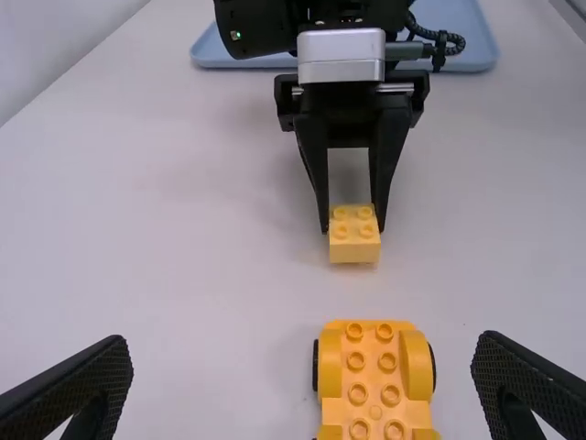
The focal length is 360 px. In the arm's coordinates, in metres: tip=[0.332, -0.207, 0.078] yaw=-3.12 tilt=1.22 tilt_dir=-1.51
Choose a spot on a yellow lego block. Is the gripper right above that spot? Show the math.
Yellow lego block: pixel (354, 237)
Spot straight below the gripper: (327, 437)
Offset right in the picture ≈ 0.024 m
Offset up in the picture ≈ 0.111 m
Picture right, in the arm's axes = (cos(yaw), sin(yaw)) = (cos(-3.12), sin(-3.12)) = (-1.000, -0.022)
Picture up, in the arm's axes = (-sin(yaw), cos(yaw)) = (0.022, -1.000)
Move = offset right · picture right + offset up · picture up = 0.024 · (-1.000, -0.022) + 0.111 · (0.022, -1.000) = (-0.022, -0.112) m
Goal = tip + move = (0.332, -0.207) + (-0.022, -0.112) = (0.310, -0.319) m
Length of the move = √((-0.022)² + (-0.112)²) = 0.114 m
Lined up (within 0.02 m)? 0.114 ≥ 0.02, so no
